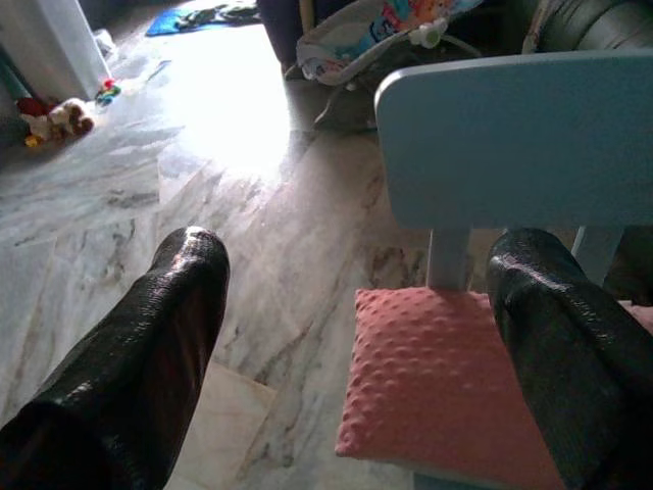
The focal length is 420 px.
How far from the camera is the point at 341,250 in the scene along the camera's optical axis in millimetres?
1089

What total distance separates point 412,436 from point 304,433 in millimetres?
424

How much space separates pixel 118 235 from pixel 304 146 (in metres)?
0.633

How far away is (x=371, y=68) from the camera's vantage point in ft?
4.316

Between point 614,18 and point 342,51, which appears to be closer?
point 614,18

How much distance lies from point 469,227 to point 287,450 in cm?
57.3

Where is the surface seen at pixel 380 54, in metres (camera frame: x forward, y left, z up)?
(1.252, -0.145, 0.578)

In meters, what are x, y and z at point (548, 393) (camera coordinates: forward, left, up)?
(0.076, -0.040, -0.027)

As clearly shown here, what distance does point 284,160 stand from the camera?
135.0 cm

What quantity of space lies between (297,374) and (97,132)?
126.7cm

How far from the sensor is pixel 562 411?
0.236 feet

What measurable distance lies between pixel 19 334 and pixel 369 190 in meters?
0.973

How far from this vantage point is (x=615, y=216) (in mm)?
480

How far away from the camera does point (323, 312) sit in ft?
3.203

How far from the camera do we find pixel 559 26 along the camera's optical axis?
41.54 inches

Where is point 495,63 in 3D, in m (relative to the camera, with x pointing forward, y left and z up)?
(0.388, -0.153, 0.171)

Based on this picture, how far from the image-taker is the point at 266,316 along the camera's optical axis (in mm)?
982

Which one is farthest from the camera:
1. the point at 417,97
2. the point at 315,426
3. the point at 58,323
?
the point at 58,323

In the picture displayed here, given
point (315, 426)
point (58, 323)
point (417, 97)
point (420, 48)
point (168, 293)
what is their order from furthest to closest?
point (420, 48)
point (58, 323)
point (315, 426)
point (417, 97)
point (168, 293)

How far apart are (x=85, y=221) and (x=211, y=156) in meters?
0.433

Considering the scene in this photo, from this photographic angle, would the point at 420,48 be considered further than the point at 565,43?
Yes

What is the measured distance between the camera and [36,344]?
987 mm

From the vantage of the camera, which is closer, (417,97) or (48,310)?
(417,97)
